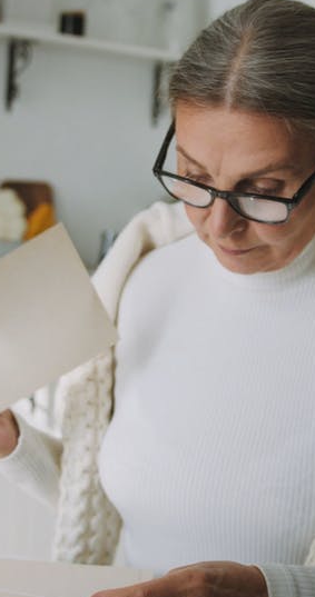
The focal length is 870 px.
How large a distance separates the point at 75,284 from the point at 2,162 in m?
1.62

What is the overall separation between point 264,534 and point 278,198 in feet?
1.27

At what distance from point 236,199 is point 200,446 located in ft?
1.00

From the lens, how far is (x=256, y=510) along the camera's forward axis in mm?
1018

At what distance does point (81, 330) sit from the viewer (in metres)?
1.06

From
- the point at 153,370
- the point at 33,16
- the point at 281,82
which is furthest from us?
the point at 33,16

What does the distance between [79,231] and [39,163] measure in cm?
26

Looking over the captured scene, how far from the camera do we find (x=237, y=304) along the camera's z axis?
115 centimetres

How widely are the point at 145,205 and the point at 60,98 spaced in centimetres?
44

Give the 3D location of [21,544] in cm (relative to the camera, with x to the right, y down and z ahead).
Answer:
(-33, 60, 215)

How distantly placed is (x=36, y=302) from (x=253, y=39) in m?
0.40

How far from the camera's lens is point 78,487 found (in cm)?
118

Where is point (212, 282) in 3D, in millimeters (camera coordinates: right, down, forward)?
(74, -21, 1188)

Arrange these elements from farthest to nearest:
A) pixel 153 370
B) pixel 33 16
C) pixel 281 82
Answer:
pixel 33 16 → pixel 153 370 → pixel 281 82

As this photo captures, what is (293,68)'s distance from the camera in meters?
0.97

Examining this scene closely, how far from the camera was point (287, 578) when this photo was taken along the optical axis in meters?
0.88

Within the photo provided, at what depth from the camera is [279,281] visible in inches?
44.2

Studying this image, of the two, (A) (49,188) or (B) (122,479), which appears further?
(A) (49,188)

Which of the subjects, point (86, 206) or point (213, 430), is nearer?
point (213, 430)

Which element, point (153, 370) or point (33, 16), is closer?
point (153, 370)

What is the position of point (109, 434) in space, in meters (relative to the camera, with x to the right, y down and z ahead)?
(-0.06, 0.18, 1.17)

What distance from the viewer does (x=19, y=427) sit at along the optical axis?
1.16m

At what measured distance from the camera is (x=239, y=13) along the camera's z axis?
103cm
